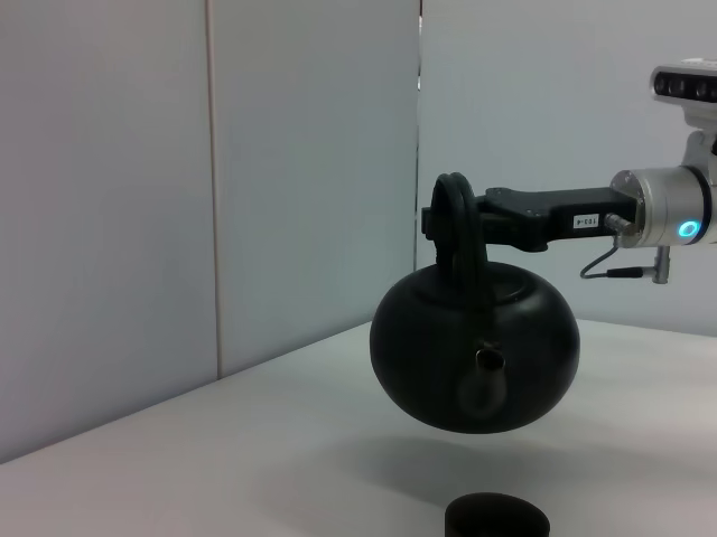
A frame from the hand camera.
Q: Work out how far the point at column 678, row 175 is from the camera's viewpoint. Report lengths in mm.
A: Approximately 427 millimeters
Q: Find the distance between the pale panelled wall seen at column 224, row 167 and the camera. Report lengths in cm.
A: Approximately 62.3 centimeters
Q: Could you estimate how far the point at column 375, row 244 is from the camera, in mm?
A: Approximately 876 millimeters
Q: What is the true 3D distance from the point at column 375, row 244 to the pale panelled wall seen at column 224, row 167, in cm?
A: Approximately 29.8 centimeters
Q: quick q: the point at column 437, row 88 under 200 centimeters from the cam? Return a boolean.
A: True
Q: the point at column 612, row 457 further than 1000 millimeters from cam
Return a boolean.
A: False
